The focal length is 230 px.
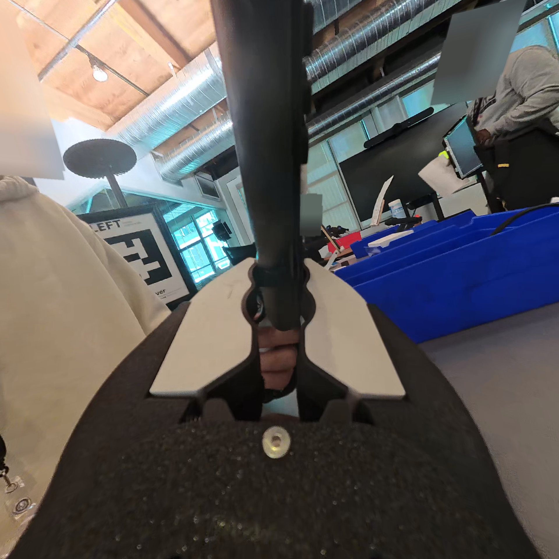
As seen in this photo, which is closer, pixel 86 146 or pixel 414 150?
pixel 86 146

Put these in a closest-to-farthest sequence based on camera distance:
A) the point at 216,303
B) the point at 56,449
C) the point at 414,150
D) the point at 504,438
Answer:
the point at 216,303 < the point at 504,438 < the point at 56,449 < the point at 414,150

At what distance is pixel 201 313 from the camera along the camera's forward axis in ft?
0.288

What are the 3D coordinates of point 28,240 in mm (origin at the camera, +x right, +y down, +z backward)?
(-300, -46, -280)

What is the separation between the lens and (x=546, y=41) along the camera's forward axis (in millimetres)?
3836

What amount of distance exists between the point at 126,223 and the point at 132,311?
40.3cm

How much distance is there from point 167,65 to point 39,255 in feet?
10.436

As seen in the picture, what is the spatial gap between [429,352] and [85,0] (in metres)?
3.431

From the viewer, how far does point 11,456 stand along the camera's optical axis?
20.9 cm

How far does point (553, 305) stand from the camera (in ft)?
0.894

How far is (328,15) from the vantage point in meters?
2.250

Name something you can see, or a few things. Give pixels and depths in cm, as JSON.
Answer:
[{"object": "person", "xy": [529, 90], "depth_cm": 112.3}, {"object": "grey table", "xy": [498, 378], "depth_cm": 20.6}]

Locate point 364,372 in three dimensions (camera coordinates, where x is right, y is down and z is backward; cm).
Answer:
(2.5, 2.7, -6.7)

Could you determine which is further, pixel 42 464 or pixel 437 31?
pixel 437 31

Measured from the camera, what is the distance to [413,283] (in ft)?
0.930

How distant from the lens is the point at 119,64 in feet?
8.337

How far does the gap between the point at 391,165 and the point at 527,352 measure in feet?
12.652

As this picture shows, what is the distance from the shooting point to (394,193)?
344.0 centimetres
